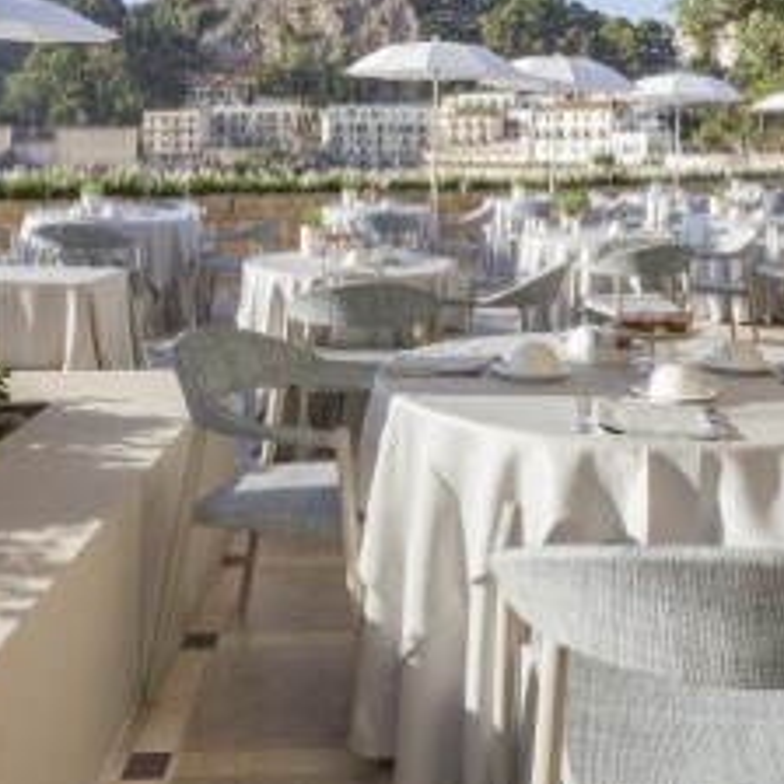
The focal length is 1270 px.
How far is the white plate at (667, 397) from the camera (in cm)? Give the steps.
Edge pixels: (628, 394), (717, 393)
Physical size ≈ 15.9 cm
Size in pixels = √((717 − 628)² + (394 − 393)²) = 89 px
Depth = focal length × physical size ÷ size in pixels = 1270 × 15.9 ÷ 89 = 226.9 cm
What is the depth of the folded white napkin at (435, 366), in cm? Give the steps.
Edge pixels: (379, 366), (491, 366)
Physical size ≈ 23.4 cm
Size in pixels = 491 − 379 = 112 px
Depth = focal length × physical size ÷ size in pixels = 1270 × 23.4 ÷ 112 = 265.3 cm
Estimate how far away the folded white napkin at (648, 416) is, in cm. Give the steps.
Edge pixels: (592, 413), (715, 424)
Physical size ≈ 20.8 cm
Size in pixels = √((715 − 592)² + (424 − 413)²) = 123 px
Depth = focal length × physical size ÷ size in pixels = 1270 × 20.8 ÷ 123 = 214.8 cm
